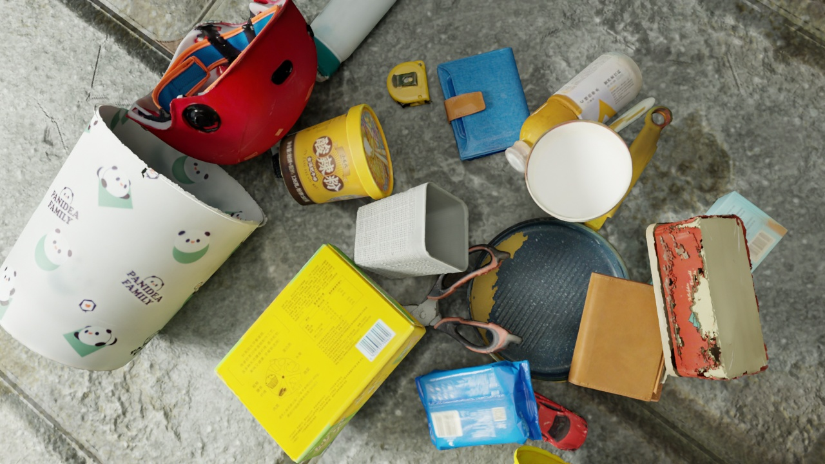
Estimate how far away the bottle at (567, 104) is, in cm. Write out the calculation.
Edge pixels: (509, 164), (635, 62)
Real span: about 19.9 cm
Span in the image = sqrt((635 - 509)^2 + (164 - 62)^2) = 162 px
Focal length: about 590 px
Distance from the camera = focal length * real span / span in the image = 590 * 19.9 / 162 = 72.5 cm
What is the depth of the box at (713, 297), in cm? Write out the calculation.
Edge pixels: (691, 217), (720, 380)
Real span: about 17.3 cm
Span in the image = sqrt((720 - 691)^2 + (380 - 217)^2) = 166 px
Distance from the camera = focal length * real span / span in the image = 590 * 17.3 / 166 = 61.5 cm
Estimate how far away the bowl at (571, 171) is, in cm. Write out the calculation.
Edge pixels: (525, 171), (632, 171)
Real span: about 12.2 cm
Span in the image = 632 - 525 = 107 px
Distance from the camera = focal length * real span / span in the image = 590 * 12.2 / 107 = 67.3 cm
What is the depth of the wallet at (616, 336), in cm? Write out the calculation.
Edge pixels: (637, 282), (613, 394)
Real span: about 13.1 cm
Span in the image = sqrt((637 - 613)^2 + (394 - 282)^2) = 115 px
Distance from the camera = focal length * real span / span in the image = 590 * 13.1 / 115 = 67.2 cm
